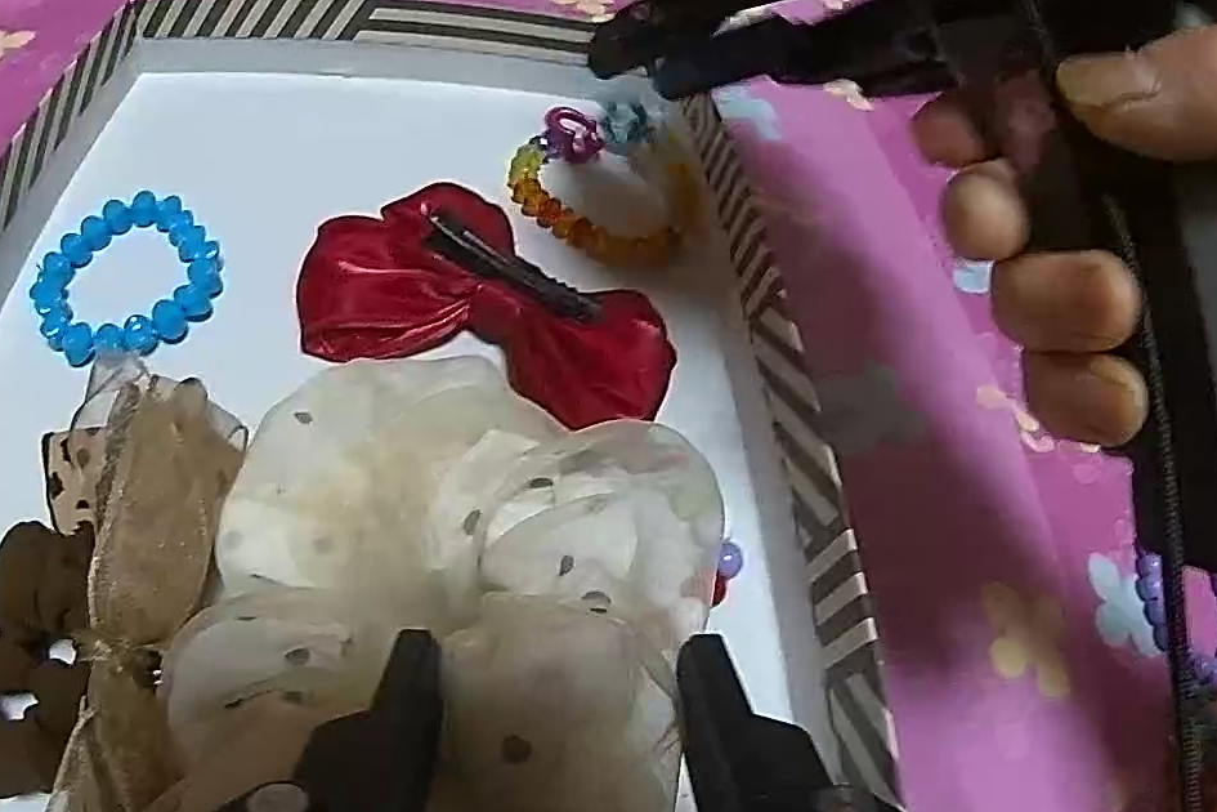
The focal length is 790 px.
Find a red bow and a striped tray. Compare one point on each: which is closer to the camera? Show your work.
Red bow: at (487, 306), depth ≈ 20.9 cm
Striped tray: at (805, 415), depth ≈ 18.6 cm
Compare the depths: 18.6 < 20.9
Answer: striped tray
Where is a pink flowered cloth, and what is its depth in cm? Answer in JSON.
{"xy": [1015, 558], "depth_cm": 21.8}
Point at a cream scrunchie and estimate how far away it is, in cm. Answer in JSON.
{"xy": [477, 530], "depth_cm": 13.9}
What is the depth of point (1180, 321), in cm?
9.4
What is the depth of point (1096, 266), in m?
0.102
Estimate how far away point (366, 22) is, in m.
0.268
